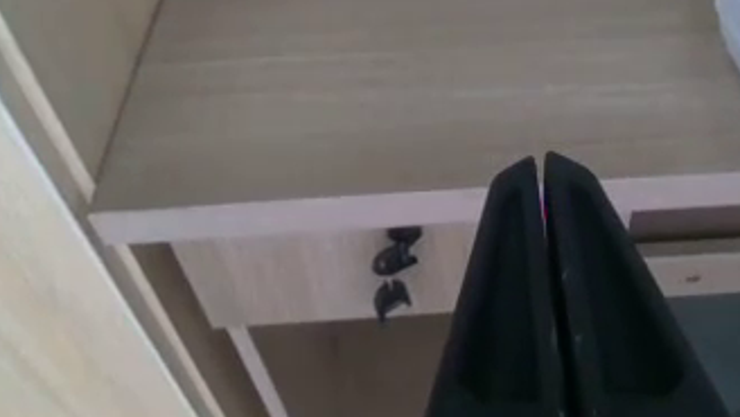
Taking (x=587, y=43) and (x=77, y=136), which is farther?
(x=587, y=43)

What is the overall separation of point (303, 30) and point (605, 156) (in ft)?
0.763

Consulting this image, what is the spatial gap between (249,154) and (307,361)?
0.357 m

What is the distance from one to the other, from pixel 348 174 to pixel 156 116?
13.3 centimetres

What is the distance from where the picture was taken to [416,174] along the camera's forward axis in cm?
42.7

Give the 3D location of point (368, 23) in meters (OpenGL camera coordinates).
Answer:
(0.002, 0.131, -0.527)

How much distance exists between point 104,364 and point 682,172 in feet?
1.310

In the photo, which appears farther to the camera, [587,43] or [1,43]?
[587,43]

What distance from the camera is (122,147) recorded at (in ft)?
1.506

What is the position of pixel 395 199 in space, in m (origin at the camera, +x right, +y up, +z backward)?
(0.017, 0.004, -0.419)

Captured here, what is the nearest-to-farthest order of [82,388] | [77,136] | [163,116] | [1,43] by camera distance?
1. [1,43]
2. [77,136]
3. [163,116]
4. [82,388]

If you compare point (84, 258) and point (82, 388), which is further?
point (82, 388)

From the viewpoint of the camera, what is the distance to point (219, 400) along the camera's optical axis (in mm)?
601

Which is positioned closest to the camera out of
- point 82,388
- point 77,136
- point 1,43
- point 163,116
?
point 1,43

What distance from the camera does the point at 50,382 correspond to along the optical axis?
53.4cm

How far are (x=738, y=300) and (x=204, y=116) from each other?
97.5 cm

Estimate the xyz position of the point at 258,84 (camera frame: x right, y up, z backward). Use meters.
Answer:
(-0.070, 0.080, -0.491)

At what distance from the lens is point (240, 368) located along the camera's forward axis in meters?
0.639

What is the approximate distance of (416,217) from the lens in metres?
0.425

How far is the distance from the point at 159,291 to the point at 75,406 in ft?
0.462

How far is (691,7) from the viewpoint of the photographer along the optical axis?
51.4cm

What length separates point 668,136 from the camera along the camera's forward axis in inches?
17.01

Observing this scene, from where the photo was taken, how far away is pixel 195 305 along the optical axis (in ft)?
1.784
